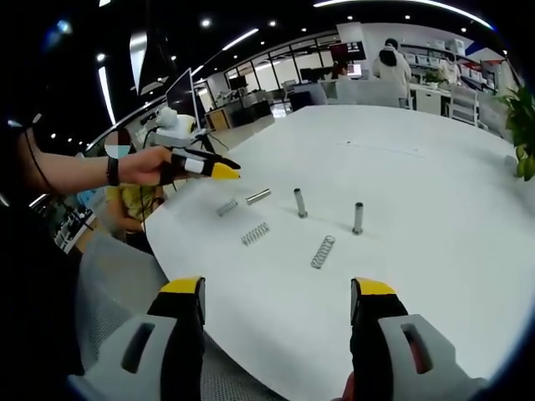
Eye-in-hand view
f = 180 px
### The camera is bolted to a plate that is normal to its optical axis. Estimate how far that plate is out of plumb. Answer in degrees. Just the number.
36

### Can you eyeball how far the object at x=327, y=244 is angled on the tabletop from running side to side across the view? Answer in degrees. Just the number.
53

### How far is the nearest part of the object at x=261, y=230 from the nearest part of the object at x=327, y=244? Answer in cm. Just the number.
10.3

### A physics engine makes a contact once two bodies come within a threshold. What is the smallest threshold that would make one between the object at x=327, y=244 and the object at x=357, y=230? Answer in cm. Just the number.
3.2

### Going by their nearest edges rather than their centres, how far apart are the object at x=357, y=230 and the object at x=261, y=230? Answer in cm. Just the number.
15.0

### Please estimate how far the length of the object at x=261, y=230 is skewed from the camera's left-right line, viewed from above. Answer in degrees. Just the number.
31

